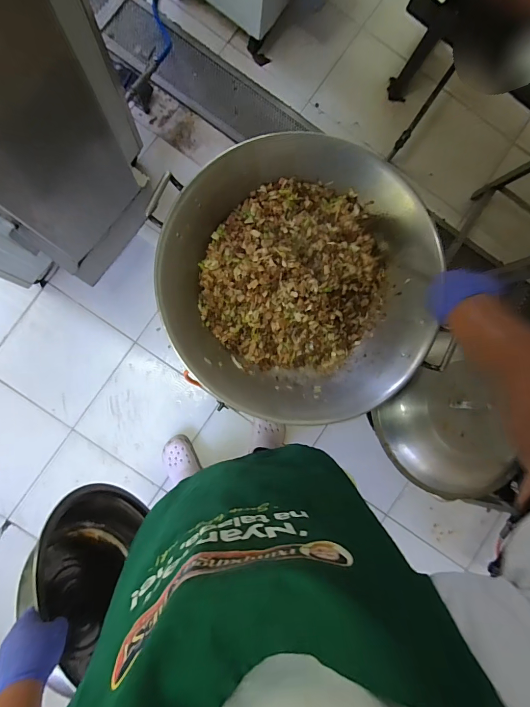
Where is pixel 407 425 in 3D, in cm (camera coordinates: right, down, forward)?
(36.9, 18.6, 93.6)

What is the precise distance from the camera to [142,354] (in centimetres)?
136.3

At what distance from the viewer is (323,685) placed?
200mm

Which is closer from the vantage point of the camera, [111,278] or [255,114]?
[111,278]

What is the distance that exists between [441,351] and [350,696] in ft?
2.669

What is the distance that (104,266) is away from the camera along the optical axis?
111.9 centimetres

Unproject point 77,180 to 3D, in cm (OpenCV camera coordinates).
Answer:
(-47.2, -43.5, 90.6)

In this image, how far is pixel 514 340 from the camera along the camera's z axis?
481mm

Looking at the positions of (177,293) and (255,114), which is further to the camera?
(255,114)

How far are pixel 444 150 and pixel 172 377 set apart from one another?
56.22 inches

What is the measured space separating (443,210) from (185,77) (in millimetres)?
1151

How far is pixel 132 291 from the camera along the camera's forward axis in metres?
1.326

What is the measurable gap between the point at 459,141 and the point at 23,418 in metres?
2.033

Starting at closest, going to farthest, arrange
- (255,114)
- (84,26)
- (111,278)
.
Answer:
(84,26) < (111,278) < (255,114)

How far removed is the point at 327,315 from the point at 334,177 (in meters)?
0.339

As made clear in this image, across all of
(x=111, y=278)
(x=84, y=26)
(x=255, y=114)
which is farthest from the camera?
(x=255, y=114)

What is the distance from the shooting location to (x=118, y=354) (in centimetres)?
135.7

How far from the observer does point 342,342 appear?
3.163 feet

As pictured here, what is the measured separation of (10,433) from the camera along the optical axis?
1311 mm

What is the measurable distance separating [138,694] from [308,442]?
1.241 meters

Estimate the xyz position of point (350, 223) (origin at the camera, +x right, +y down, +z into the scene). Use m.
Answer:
(0.216, -0.328, 0.915)

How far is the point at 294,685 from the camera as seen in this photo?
0.207m

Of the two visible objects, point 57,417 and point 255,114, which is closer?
point 57,417
